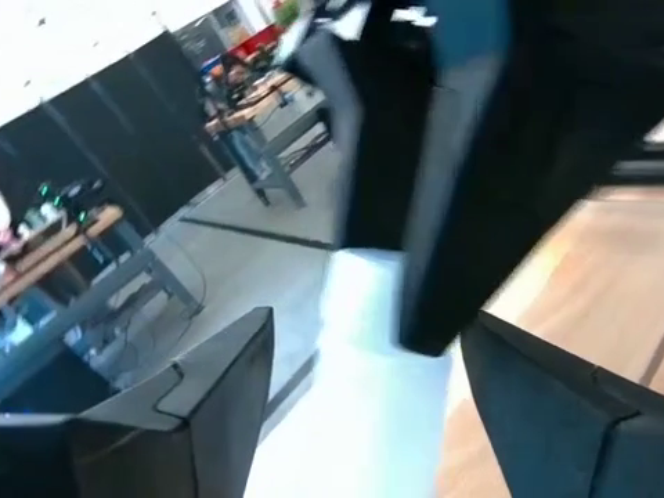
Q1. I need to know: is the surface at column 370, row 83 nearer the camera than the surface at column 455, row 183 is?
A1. No

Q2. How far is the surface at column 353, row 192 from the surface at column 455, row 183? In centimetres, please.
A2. 5cm

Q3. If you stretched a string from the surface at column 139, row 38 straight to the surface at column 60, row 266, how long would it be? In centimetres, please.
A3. 229cm

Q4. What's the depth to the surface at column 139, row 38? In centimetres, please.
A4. 389cm

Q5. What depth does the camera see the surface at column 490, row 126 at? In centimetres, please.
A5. 7cm

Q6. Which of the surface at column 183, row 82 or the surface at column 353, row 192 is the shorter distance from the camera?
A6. The surface at column 353, row 192

